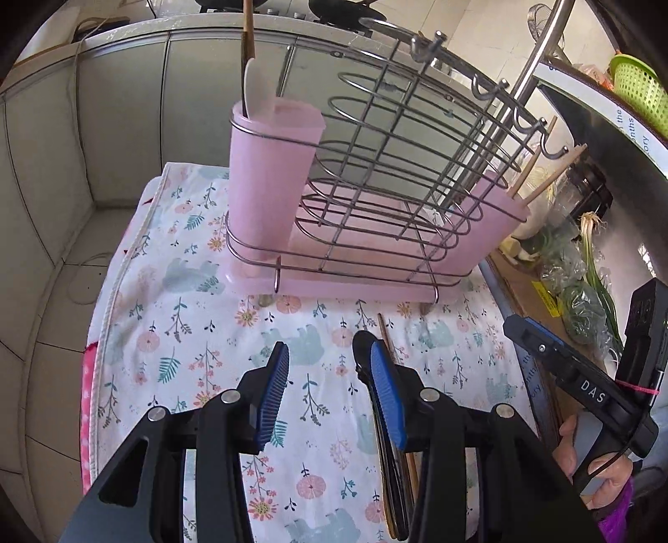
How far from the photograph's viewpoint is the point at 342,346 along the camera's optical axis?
0.237 meters

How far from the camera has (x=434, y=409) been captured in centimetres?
6.8

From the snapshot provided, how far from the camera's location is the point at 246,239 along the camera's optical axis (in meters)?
0.194

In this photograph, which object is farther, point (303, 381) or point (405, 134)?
point (405, 134)

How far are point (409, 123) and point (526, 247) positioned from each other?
0.635 meters

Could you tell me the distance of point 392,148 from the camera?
0.847m

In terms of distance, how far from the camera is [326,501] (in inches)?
5.77

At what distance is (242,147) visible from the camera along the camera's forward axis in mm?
130

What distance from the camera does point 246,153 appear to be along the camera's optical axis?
13.3cm

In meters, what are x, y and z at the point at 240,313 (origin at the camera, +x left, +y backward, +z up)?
(0.085, -0.228, -0.028)

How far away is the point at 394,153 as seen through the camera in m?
0.866

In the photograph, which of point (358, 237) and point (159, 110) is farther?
point (159, 110)

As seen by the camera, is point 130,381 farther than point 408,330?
No

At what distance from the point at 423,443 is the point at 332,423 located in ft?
0.495

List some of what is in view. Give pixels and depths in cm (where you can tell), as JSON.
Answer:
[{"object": "black spoon", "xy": [363, 347], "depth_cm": 23.7}, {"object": "wooden chopstick", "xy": [384, 333]}, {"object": "wire rack", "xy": [397, 176]}, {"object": "floral cloth", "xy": [188, 334], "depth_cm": 19.6}, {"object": "white spoon", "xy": [253, 88], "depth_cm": 10.4}]

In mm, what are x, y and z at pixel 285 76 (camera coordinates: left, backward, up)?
(137, -580, 624)

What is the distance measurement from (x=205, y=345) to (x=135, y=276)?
0.332 ft

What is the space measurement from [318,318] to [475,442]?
0.195 meters
